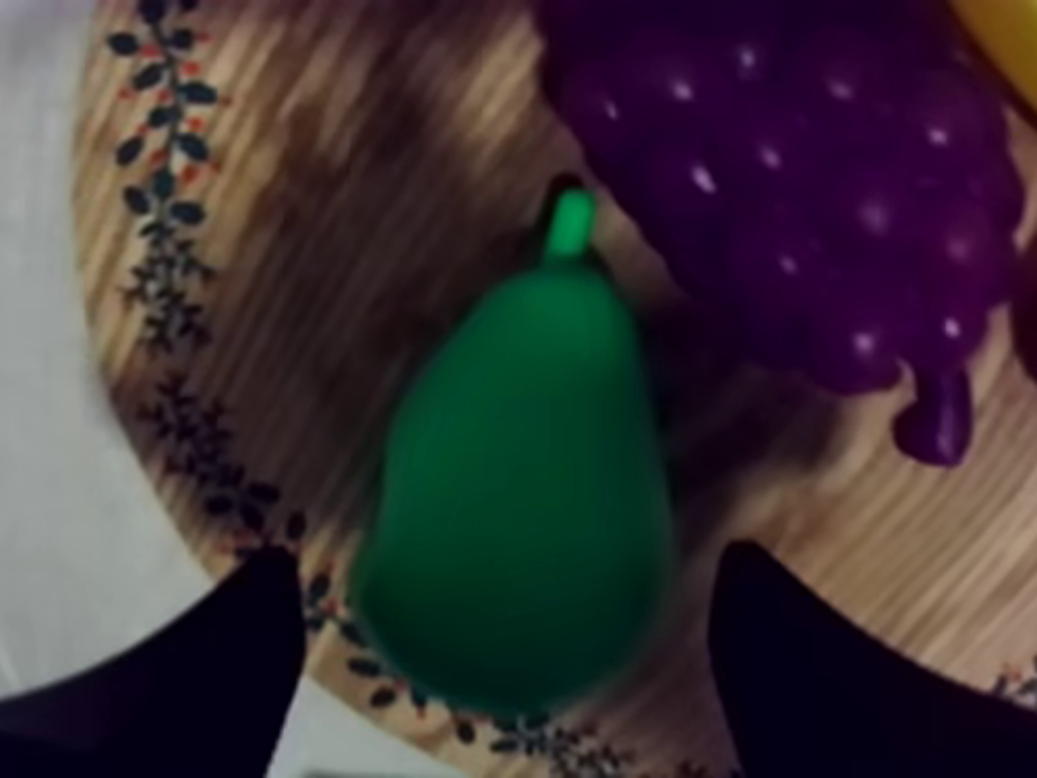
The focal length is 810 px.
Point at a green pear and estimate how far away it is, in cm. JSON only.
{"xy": [524, 507], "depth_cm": 12.2}
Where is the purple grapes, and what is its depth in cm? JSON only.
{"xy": [791, 185], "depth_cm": 10.5}
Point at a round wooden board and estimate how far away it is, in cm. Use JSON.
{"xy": [338, 226], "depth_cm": 15.7}
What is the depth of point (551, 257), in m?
0.138
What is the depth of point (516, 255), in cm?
15.9
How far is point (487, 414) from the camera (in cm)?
12.4
